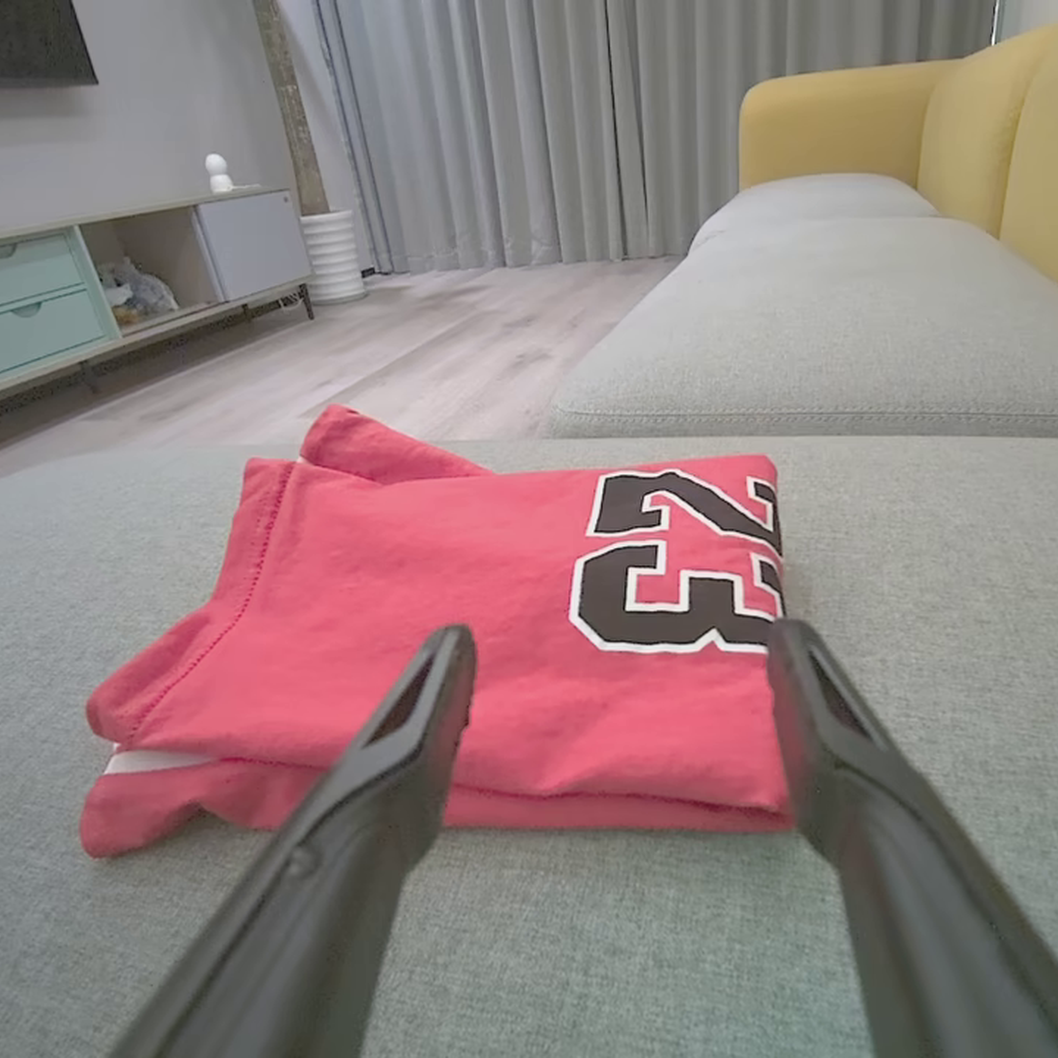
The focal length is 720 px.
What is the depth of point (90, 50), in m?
2.268
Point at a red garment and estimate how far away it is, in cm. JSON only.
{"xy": [397, 541], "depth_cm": 25.2}
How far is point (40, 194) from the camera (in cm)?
216.6
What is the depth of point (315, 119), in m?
3.325
